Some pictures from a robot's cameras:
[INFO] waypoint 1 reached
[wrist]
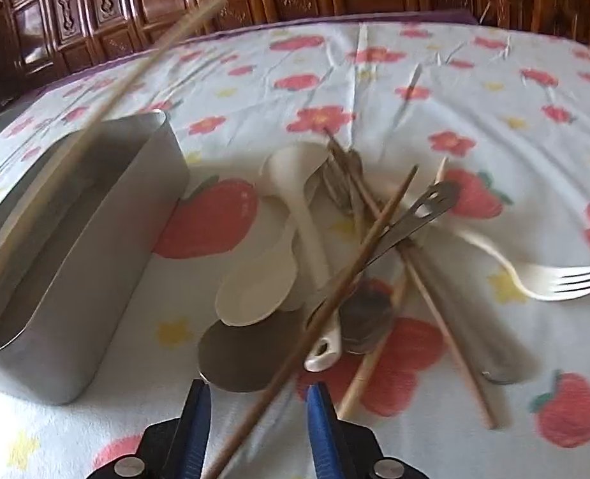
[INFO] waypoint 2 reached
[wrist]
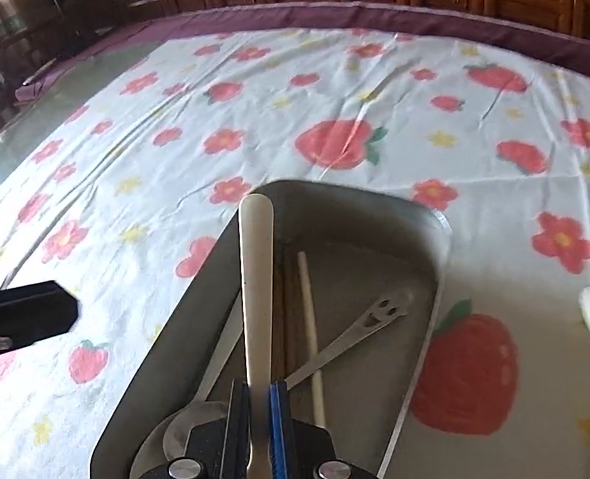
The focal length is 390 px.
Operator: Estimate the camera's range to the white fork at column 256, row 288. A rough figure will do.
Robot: It's roughly 12 centimetres from the lens.
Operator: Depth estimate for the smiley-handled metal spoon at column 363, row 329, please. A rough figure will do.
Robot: Somewhere near 22 centimetres.
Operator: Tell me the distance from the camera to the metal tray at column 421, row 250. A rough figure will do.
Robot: 23 centimetres.
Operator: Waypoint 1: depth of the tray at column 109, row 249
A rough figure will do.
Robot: Its depth is about 19 centimetres.
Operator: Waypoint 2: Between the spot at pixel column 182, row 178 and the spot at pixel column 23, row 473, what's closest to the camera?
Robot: The closer one is the spot at pixel column 23, row 473.
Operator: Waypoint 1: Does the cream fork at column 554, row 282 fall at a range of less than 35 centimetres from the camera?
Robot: Yep.
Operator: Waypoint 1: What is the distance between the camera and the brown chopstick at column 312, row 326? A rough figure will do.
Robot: I'd estimate 16 centimetres.
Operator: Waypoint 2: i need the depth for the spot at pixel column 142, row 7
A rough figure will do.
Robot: Looks like 138 centimetres.
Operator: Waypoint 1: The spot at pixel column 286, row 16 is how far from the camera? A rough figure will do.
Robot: The depth is 113 centimetres.
